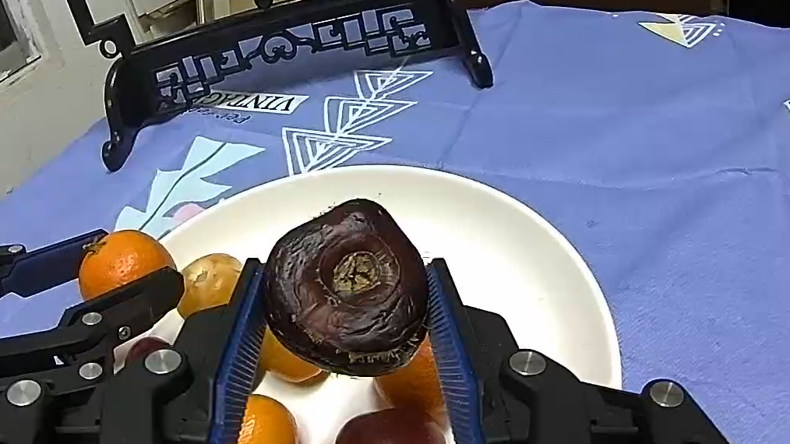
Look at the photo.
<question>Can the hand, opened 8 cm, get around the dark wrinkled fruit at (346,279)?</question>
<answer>Yes</answer>
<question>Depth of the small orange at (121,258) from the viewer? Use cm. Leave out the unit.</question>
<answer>17.3</answer>
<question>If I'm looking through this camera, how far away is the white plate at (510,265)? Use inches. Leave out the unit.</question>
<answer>8.8</answer>
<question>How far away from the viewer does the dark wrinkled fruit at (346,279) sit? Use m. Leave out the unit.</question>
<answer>0.108</answer>
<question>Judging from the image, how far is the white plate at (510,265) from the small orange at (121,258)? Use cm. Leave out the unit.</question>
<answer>17.9</answer>
